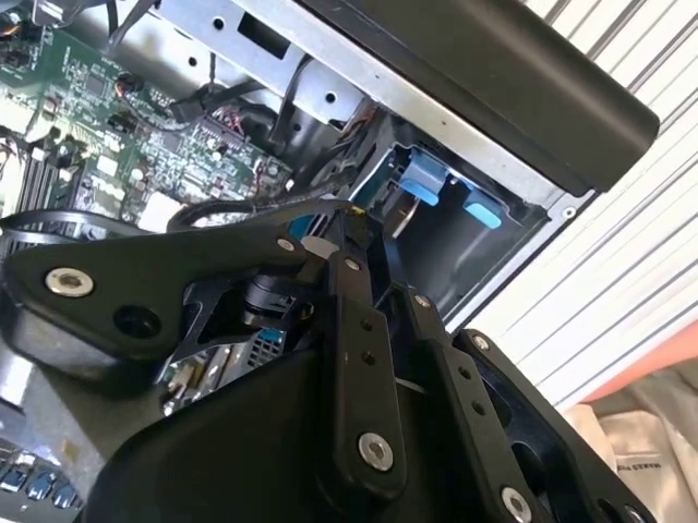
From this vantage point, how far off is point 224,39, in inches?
About 8.0 in
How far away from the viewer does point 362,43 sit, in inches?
About 5.5 in
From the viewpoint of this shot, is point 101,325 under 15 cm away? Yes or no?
Yes
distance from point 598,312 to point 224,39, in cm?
About 38.4 cm
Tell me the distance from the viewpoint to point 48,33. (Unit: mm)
About 277 mm
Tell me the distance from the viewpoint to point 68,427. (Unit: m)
About 0.060 m
